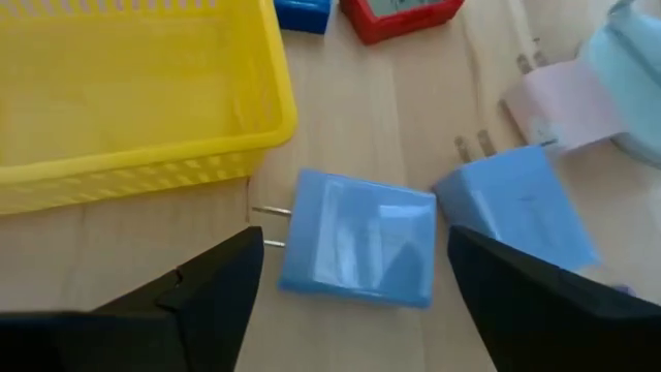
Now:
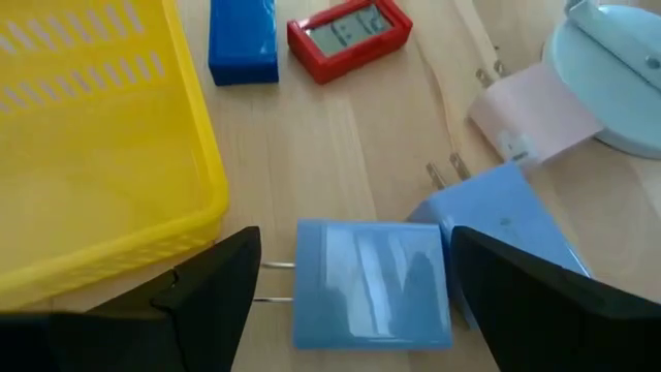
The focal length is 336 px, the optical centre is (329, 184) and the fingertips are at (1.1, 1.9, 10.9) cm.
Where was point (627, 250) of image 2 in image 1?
[627, 247]
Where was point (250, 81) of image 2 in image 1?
[297, 27]
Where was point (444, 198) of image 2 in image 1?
[470, 171]
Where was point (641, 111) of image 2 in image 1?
out of view
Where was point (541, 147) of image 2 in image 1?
[570, 137]
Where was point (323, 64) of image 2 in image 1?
[374, 23]
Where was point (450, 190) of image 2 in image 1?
[476, 164]
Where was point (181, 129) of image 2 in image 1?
[221, 65]
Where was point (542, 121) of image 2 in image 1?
[575, 113]
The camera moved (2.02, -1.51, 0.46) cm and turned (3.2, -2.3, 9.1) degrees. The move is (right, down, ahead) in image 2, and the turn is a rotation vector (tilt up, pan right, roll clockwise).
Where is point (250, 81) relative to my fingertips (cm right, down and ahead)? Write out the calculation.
Same point in image 1: (297, 27)
Lens distortion: small
Corrected for the turn = (297, 27) rotated by (-3.2, 2.3, -9.1) degrees = (289, 56)
Disparity in x = 289 − 250 = 39 px
Pixels from centre = 289 − 329 = -40 px
Depth = (focal length × move right − pixels from centre × move ahead) ÷ disparity = (336 × 2.02 − (-40) × 0.46) ÷ 39 = (678.72 − (-18.4)) ÷ 39 = 697.12 ÷ 39 = 17.9 cm
Right of the camera = (x − centre x) × depth ÷ focal length = (250 − 329) × 17.9 ÷ 336 = -4.2 cm
Down from the camera = (y − centre y) × depth ÷ focal length = (81 − 184) × 17.9 ÷ 336 = -5.5 cm
Offset = (right, down, depth) − fingertips = (-4.2, -5.5, 17.9) − (1.1, 1.9, 10.9) = (-5.3, -7.4, 7.0) cm
Would closing now pinch that exact spot? no
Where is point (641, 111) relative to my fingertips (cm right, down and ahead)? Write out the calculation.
Same point in image 1: out of view, so can't triangulate
Depth by eye ≈ 17.9 cm
Right of the camera ≈ 16.8 cm
Down from the camera ≈ -4.0 cm
Offset = (right, down, depth) − fingertips = (16.8, -4.0, 17.9) − (1.1, 1.9, 10.9) = (15.7, -5.9, 7.0) cm
Would closing now pinch that exact spot? no
